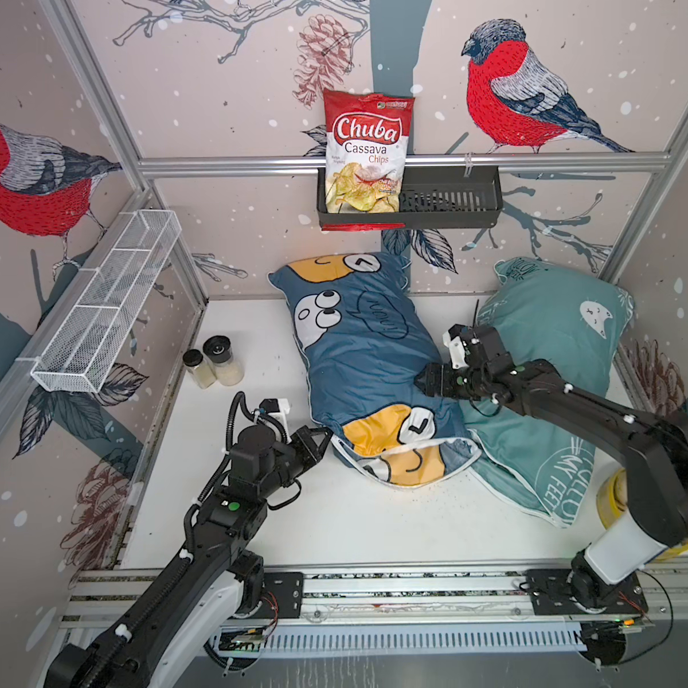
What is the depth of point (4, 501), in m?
0.628
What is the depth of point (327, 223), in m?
0.931
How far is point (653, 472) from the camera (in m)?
0.453
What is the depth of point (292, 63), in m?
0.824
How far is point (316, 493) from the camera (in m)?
0.877
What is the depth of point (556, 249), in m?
1.174
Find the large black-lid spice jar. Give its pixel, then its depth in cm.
(217, 348), 97.1 cm
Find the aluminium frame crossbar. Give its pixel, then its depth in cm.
(633, 164), 95.3 cm
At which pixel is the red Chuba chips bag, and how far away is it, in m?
(369, 136), 0.842 m
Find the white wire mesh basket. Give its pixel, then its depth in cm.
(106, 295), 80.6 cm
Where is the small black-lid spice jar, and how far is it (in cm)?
(192, 359), 97.5 cm
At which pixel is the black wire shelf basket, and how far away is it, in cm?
(414, 197), 107.8 cm
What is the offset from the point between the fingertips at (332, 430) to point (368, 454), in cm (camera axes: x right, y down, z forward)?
6.9, 5.2, 1.7
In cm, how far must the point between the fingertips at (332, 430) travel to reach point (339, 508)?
17.3
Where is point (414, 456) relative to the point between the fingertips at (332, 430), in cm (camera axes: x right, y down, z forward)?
16.9, 7.9, 9.5
